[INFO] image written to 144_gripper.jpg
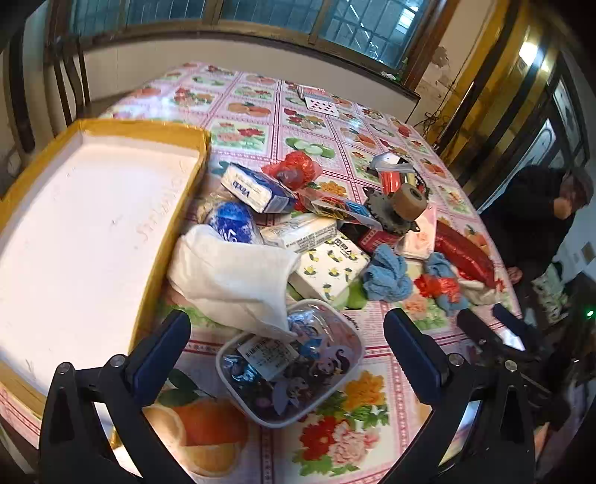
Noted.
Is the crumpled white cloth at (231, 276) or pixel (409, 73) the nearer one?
The crumpled white cloth at (231, 276) is nearer the lens.
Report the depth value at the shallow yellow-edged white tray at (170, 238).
Roughly 6.1 inches from the viewpoint.
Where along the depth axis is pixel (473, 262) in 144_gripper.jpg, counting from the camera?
That's 9.8 inches.
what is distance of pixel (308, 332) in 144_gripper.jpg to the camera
Pixel (308, 332) in 144_gripper.jpg sits about 7.1 inches away.
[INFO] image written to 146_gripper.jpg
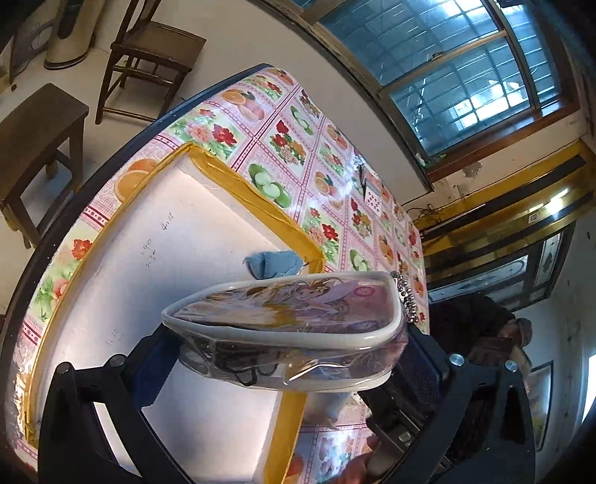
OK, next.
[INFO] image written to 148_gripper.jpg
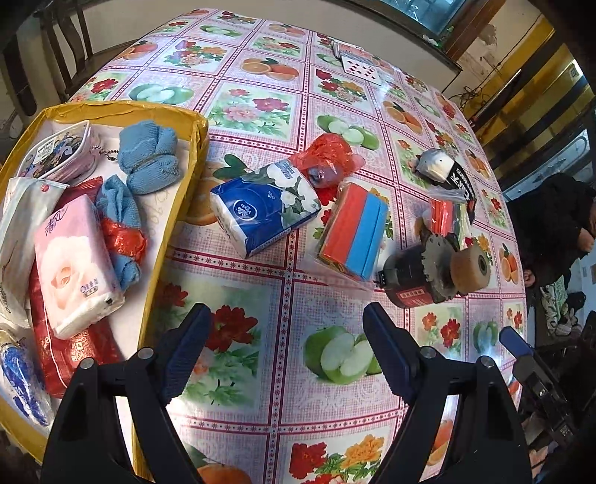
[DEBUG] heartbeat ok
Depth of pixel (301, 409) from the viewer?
5.6 inches, roughly.
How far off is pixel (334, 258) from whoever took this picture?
Estimated at 6.9 inches.
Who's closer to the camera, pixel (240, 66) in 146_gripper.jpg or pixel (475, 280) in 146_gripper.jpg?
Pixel (240, 66) in 146_gripper.jpg, it seems.
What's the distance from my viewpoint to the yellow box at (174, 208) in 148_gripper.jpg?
The camera is 5.1 inches from the yellow box at (174, 208) in 148_gripper.jpg.
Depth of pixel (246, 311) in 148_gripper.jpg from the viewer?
Depth: 6.4 inches.
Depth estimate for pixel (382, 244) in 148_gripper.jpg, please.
The depth is 8.5 inches.
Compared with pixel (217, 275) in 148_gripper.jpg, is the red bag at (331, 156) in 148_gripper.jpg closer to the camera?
Nope.
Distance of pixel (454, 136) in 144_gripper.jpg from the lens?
I'd estimate 44.8 inches.
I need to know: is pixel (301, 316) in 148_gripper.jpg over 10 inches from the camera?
Nope.
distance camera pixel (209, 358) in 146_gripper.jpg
Estimated at 3.2 inches.
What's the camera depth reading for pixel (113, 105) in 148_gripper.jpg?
That's 5.6 inches.
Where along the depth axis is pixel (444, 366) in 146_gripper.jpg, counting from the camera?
Roughly 2.3 inches.
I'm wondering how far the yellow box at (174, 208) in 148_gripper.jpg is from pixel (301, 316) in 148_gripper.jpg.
4.7 inches
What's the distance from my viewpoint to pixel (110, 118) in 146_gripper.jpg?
32.6 inches.
